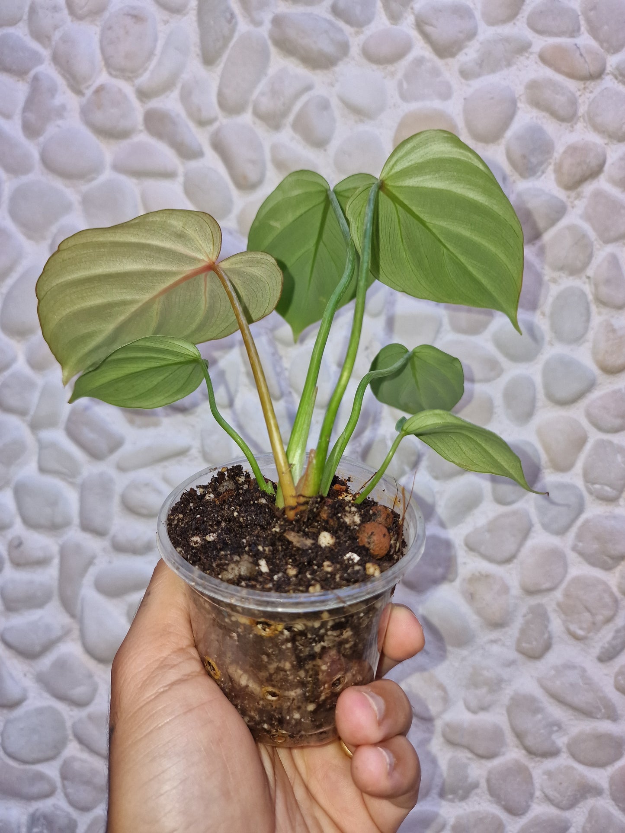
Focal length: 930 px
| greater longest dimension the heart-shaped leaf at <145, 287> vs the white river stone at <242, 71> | The heart-shaped leaf |
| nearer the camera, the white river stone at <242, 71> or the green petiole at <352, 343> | The green petiole |
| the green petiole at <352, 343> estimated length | 10.3 cm |
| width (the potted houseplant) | 14.7 cm |
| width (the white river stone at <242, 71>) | 2.0 cm |
